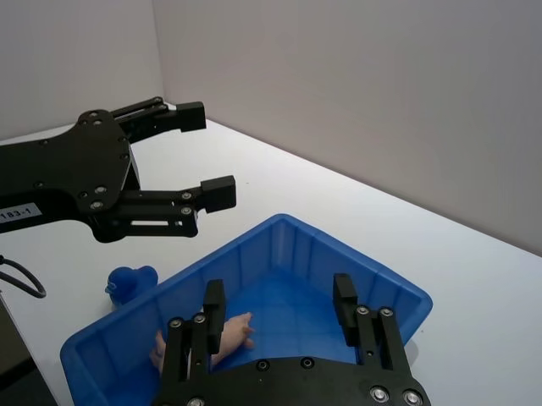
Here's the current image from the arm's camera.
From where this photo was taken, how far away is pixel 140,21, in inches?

30.2 in

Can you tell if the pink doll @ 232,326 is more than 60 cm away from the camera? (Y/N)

N

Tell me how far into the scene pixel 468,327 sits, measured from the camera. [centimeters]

33.9 cm

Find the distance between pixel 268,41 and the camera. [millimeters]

597 mm

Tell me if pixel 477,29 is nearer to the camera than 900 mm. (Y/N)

Y

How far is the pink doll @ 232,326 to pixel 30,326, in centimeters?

20.7 cm

